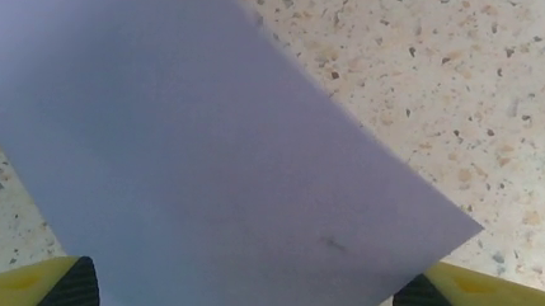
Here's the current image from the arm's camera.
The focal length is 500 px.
| remaining stroke from the gripper tips to the paper located at (244,222) | 36 mm |
